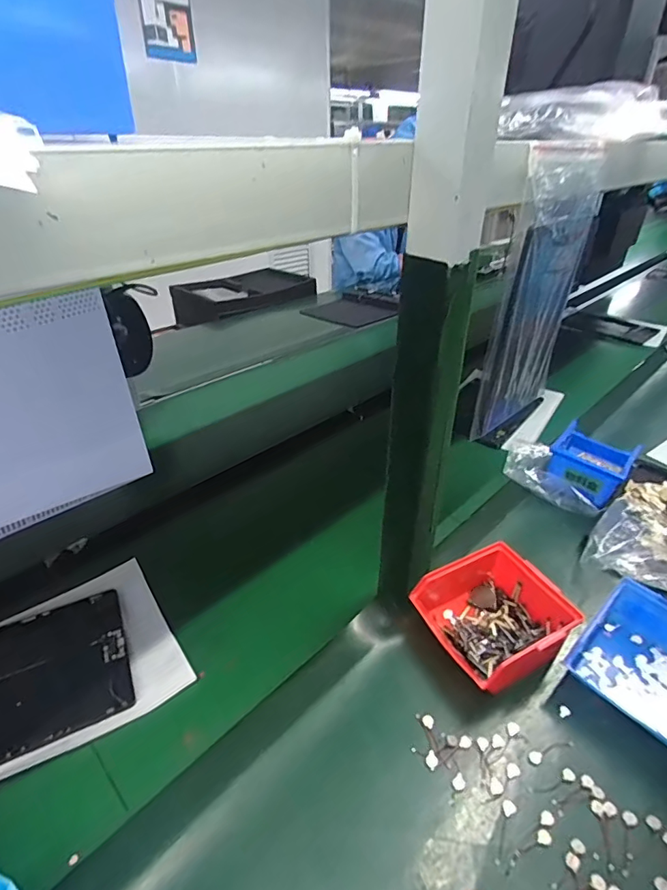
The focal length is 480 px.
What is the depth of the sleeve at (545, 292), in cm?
56.9
